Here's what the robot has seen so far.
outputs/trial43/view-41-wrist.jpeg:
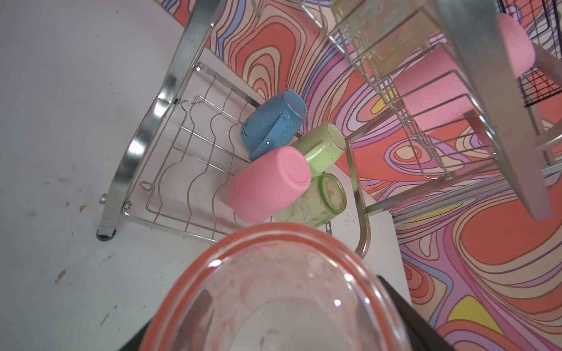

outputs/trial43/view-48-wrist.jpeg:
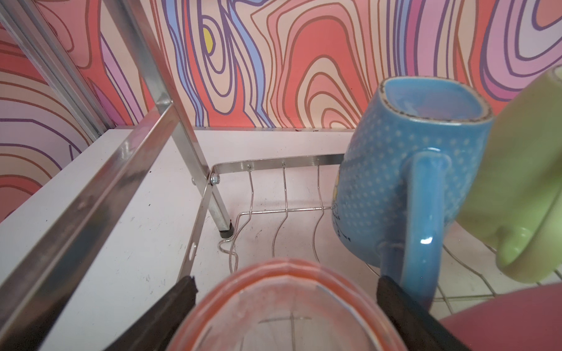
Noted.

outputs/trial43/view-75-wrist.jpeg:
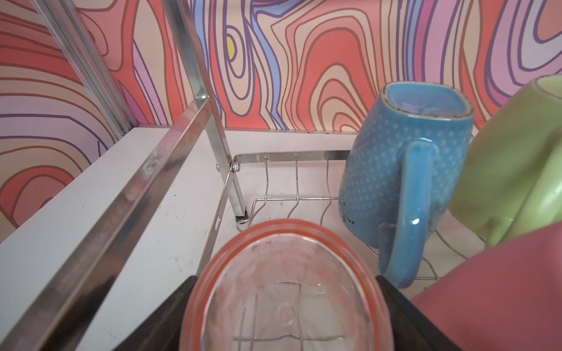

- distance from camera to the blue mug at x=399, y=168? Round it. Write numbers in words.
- thirteen centimetres
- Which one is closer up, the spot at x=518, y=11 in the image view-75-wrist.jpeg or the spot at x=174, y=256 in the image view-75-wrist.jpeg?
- the spot at x=174, y=256 in the image view-75-wrist.jpeg
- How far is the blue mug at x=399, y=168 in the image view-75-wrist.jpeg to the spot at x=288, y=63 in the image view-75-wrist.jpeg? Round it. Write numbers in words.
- thirty centimetres
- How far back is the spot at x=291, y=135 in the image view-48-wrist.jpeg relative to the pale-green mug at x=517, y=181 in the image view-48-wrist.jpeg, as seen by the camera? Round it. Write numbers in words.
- twenty-four centimetres
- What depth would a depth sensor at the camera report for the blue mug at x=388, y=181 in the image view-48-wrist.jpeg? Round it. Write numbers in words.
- eleven centimetres
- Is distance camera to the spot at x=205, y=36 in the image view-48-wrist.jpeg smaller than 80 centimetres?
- yep
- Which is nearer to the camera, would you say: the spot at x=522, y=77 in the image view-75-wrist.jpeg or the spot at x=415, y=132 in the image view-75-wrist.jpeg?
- the spot at x=415, y=132 in the image view-75-wrist.jpeg
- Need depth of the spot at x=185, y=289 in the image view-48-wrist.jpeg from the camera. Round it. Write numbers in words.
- nine centimetres
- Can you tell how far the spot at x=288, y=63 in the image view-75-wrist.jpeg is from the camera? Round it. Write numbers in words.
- thirty-six centimetres
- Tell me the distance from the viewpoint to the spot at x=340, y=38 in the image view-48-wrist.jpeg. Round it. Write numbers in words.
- thirty-one centimetres
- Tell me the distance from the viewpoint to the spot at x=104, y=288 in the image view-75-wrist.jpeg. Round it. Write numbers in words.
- eight centimetres
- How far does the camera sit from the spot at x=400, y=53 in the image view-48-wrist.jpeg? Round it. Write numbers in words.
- thirty-one centimetres
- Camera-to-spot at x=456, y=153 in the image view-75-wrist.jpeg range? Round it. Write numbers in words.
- eleven centimetres
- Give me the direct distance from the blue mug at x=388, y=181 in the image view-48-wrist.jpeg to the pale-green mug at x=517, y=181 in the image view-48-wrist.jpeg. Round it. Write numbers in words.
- nine centimetres
